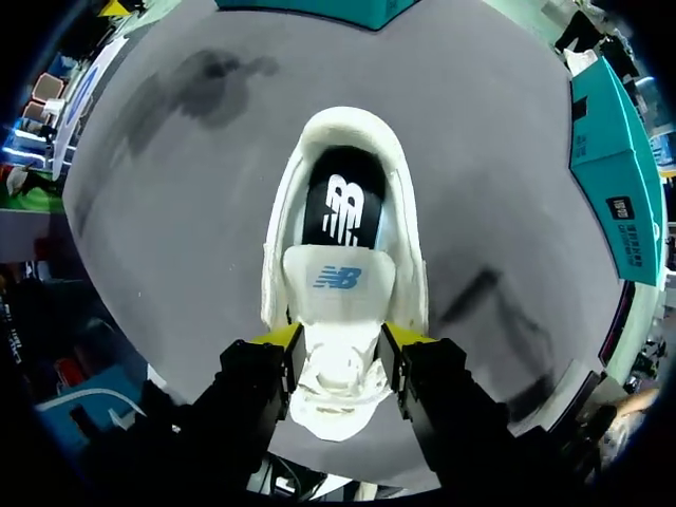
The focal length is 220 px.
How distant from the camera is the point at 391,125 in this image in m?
0.207

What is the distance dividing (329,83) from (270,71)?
8.2 cm

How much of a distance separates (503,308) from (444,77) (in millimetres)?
290

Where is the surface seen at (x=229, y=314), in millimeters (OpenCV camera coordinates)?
(-125, 79, 217)

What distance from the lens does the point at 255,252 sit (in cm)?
21.5

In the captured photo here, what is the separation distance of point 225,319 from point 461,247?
0.872 feet

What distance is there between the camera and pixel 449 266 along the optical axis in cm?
20.8

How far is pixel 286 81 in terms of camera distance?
0.209 metres

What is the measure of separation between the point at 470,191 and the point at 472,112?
10.4 centimetres

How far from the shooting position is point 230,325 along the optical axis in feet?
0.713

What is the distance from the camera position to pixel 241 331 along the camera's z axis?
217 mm

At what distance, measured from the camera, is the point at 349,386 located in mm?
141

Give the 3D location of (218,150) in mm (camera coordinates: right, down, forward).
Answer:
(-144, -107, 214)

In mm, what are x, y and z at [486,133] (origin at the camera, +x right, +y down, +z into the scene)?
(169, -129, 202)

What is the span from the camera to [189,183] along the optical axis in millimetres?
216

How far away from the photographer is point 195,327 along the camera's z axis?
22.0 cm

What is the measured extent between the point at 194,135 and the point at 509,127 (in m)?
0.402

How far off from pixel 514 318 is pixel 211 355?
37.9 cm
